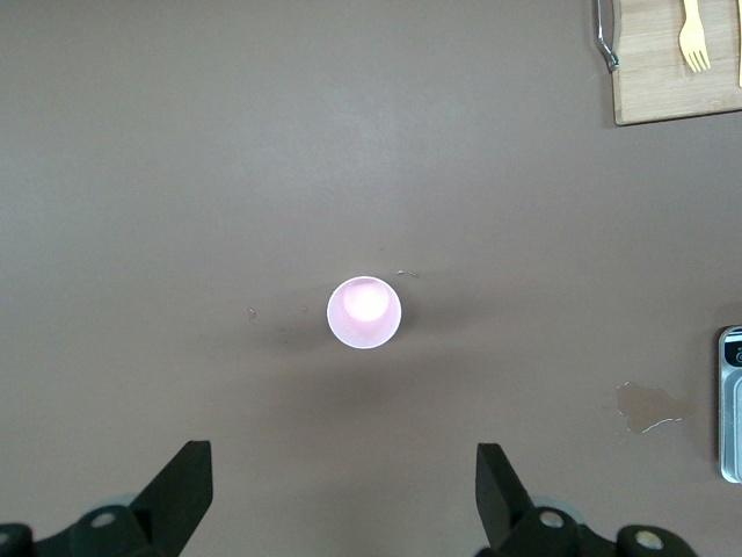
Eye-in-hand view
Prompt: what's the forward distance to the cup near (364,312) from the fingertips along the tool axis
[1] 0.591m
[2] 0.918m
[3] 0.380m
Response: 3

